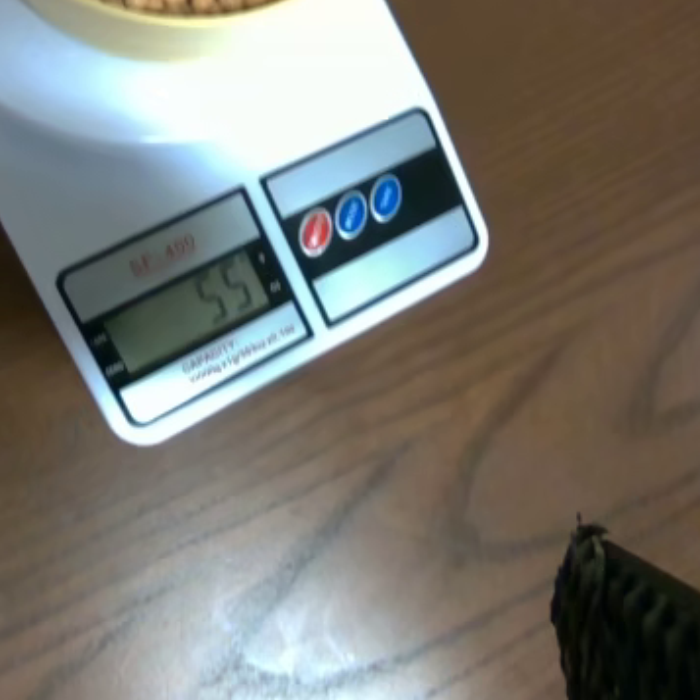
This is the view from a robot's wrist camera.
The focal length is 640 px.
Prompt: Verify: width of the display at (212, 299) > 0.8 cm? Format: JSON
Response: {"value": true}

